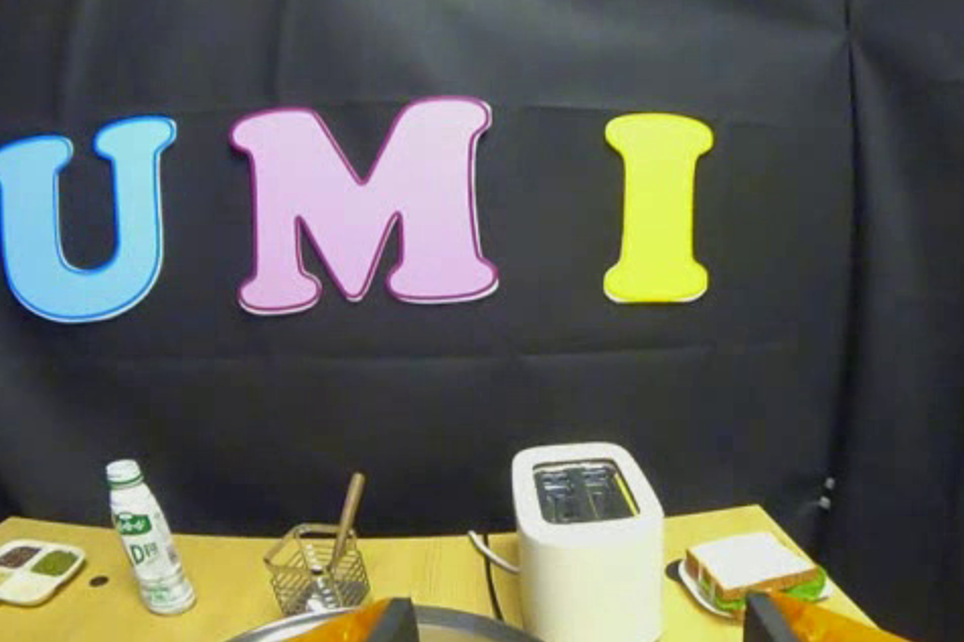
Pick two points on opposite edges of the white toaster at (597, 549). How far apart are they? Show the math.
Actual span ≈ 12.1 cm
Edges: (521, 556), (663, 543)
Span in the image = √((663 - 521)² + (556 - 543)²) = 143 px
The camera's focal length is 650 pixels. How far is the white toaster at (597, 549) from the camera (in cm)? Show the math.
Depth = focal length × actual span / span in the image = 650 × 12.1 / 143 = 55.0 cm
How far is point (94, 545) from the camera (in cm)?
67.5
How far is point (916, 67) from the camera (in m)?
0.920
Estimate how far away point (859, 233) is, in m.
1.066
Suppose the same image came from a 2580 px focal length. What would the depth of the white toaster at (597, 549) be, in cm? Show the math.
Depth = focal length × actual span / span in the image = 2580 × 12.1 / 143 = 218.3 cm
